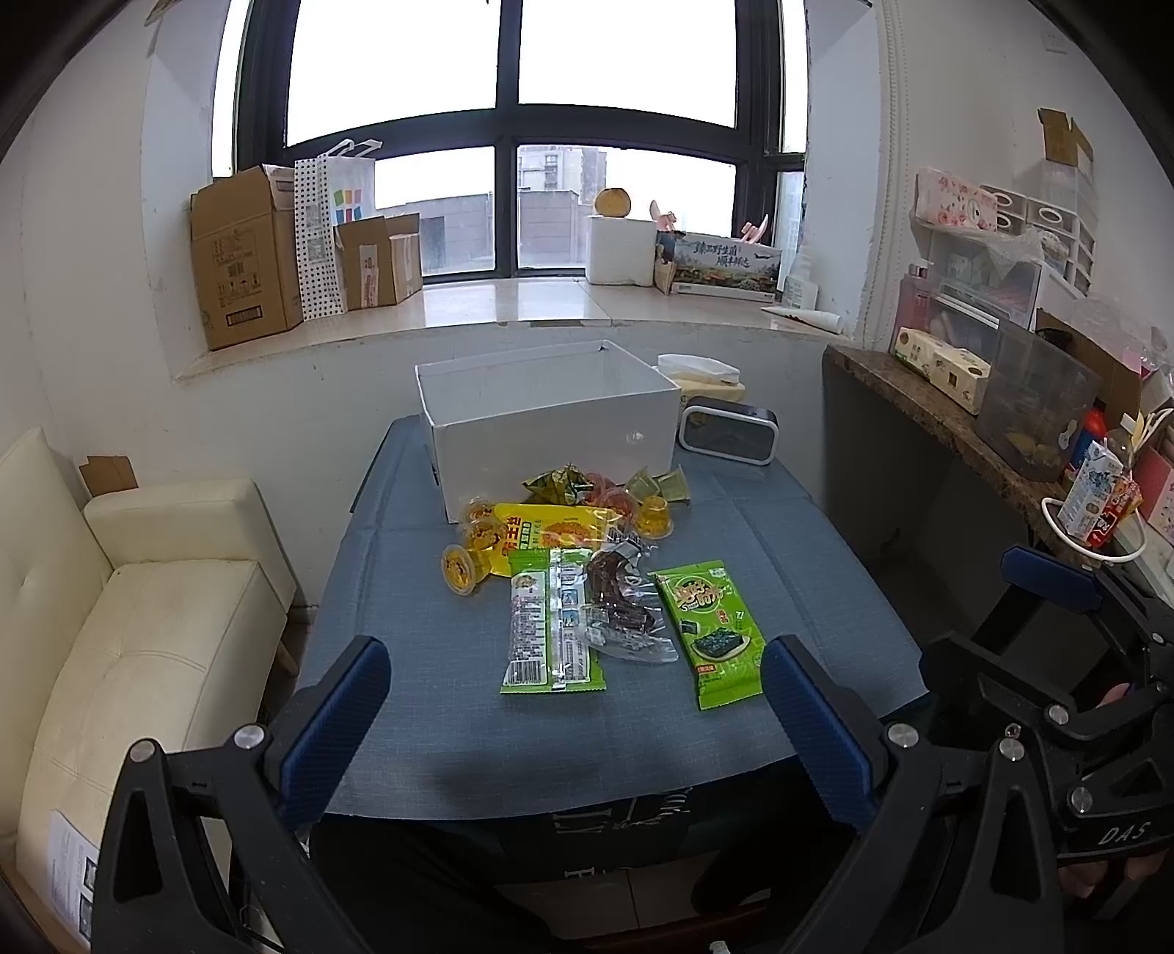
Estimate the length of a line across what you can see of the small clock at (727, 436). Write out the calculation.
Actual size ≈ 7.8 cm
Endpoints: (723, 458), (734, 402)
Size in the image = √((734 − 723)² + (458 − 402)²) = 57 px
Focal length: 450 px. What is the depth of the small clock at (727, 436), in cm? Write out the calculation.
Distance from the camera = focal length × actual size / size in the image = 450 × 7.8 / 57 = 61.6 cm
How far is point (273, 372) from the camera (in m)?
0.663
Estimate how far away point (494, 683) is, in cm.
32.8
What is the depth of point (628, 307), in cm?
82.6
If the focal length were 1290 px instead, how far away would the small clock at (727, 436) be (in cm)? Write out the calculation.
Distance from the camera = focal length × actual size / size in the image = 1290 × 7.8 / 57 = 176.5 cm
